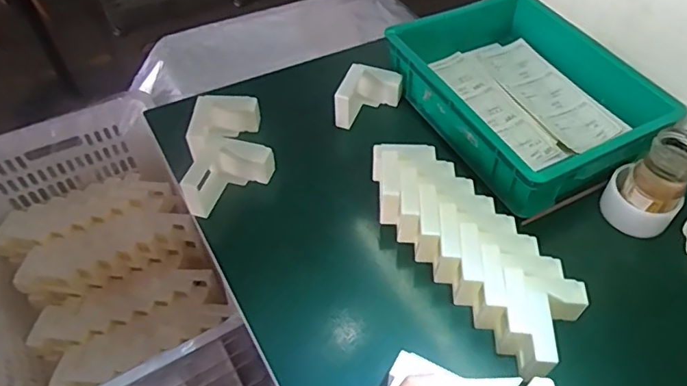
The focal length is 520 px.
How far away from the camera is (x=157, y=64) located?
3.493 feet

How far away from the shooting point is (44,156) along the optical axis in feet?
3.190

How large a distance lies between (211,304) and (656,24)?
81.5cm

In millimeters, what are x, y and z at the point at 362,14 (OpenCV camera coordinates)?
(48, -401, 1185)

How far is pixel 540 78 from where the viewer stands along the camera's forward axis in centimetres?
78.8

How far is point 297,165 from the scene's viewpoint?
0.697m

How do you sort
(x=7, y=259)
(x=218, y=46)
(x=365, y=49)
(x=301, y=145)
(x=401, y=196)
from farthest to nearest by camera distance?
(x=218, y=46)
(x=7, y=259)
(x=365, y=49)
(x=301, y=145)
(x=401, y=196)

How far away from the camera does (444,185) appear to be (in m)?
0.604

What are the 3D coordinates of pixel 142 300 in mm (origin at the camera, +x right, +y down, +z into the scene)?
(-343, 188, 934)

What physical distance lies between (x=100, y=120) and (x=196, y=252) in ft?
0.957

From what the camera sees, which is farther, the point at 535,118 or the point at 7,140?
the point at 7,140

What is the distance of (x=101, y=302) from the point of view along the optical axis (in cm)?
96.7

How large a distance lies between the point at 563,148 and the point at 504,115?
0.098 m

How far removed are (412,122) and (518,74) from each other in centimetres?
18.4

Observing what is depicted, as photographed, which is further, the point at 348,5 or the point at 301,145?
the point at 348,5

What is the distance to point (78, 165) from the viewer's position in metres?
1.024

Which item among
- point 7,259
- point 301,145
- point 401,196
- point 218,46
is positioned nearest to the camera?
point 401,196

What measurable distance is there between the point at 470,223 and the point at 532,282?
0.303 feet

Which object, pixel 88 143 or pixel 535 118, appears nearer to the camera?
pixel 535 118

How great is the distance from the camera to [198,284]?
965 mm

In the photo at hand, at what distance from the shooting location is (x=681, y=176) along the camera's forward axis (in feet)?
1.773

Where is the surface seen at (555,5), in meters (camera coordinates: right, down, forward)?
(0.325, -0.285, 0.776)

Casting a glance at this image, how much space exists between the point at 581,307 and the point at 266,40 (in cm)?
86.5
